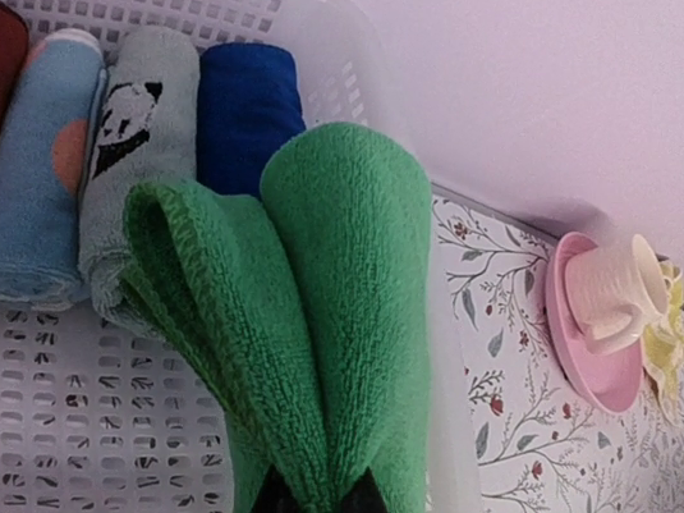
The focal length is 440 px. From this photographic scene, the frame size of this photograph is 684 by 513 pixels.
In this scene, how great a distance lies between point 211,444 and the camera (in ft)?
0.639

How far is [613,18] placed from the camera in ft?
0.720

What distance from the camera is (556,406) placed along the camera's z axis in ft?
1.139

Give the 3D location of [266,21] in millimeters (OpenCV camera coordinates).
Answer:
(-42, -137, 226)

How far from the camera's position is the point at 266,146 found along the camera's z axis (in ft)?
0.637

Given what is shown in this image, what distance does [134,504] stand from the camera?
0.162 meters

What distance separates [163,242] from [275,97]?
132 mm

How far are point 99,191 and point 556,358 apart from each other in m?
0.390

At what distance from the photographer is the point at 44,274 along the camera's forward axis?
139mm

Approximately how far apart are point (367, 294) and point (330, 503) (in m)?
0.044

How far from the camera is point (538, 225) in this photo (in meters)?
0.458

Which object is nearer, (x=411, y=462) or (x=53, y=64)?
(x=411, y=462)

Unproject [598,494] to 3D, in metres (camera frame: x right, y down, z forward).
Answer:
(0.260, 0.235, 0.340)

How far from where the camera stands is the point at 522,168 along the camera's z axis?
36.7 centimetres

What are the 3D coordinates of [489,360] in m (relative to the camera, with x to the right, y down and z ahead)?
(0.115, 0.080, 0.320)

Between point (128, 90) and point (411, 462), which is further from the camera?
point (128, 90)

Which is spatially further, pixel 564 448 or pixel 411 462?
pixel 564 448

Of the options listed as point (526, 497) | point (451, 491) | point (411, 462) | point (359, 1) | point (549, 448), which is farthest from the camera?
point (549, 448)

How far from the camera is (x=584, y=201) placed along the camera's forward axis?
413 millimetres

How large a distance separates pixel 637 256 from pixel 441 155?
240mm

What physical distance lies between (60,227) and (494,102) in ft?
0.950

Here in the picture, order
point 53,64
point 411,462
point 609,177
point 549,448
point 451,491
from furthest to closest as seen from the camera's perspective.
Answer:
point 609,177 → point 549,448 → point 53,64 → point 451,491 → point 411,462
